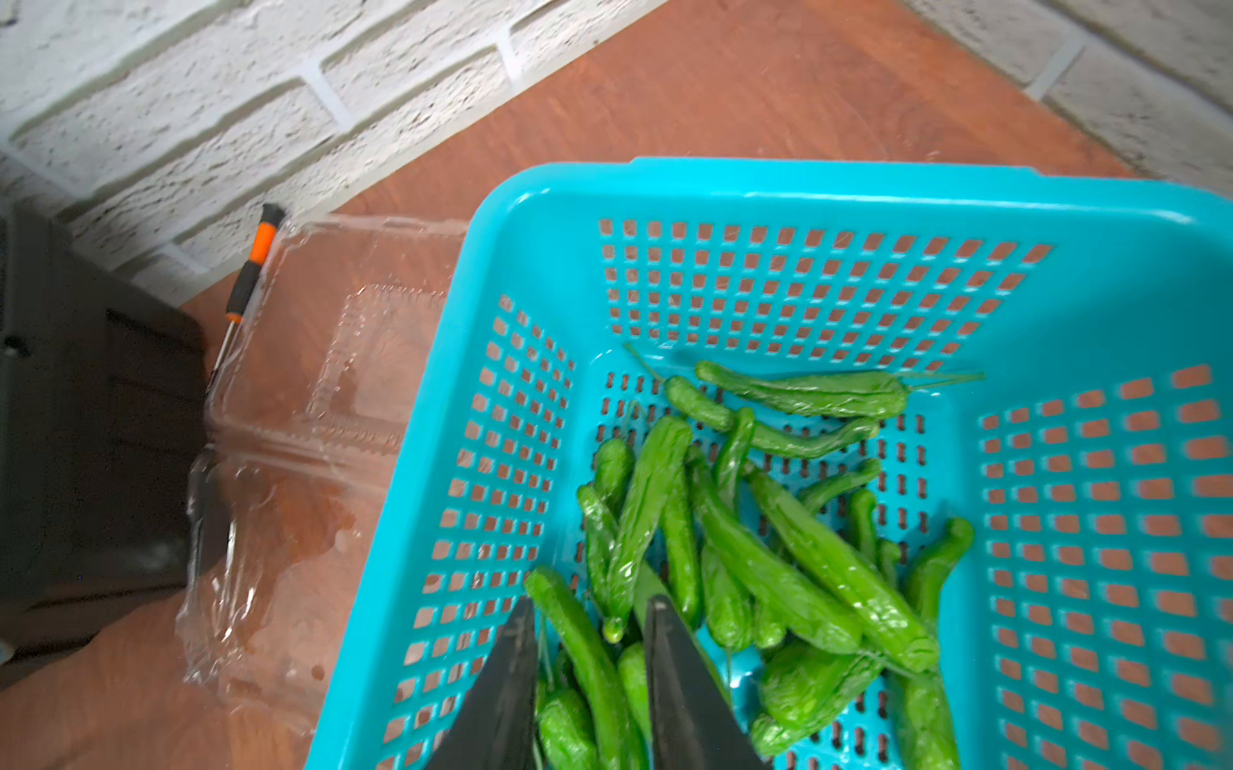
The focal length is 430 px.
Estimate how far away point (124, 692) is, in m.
0.245
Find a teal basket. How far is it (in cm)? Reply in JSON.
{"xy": [768, 268], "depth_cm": 17.9}
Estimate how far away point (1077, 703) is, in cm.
14.4
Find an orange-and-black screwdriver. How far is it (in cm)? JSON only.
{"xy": [271, 212], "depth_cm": 34.7}
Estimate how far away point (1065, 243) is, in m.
0.140
